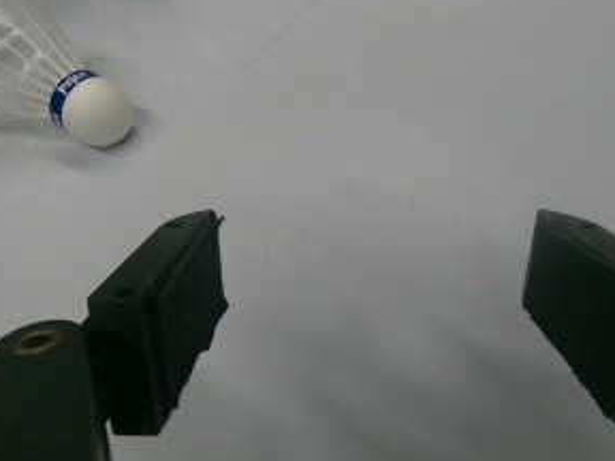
How far is the spot at (387, 412) from where the picture was taken?
a. 398 mm b. 211 mm c. 112 mm

c. 112 mm

From this vantage point, how far off is the spot at (291, 54)?
a. 207 mm b. 137 mm

a. 207 mm

So how far is the spot at (297, 22) from the spot at (80, 208)?
a. 198 mm b. 129 mm c. 84 mm

b. 129 mm

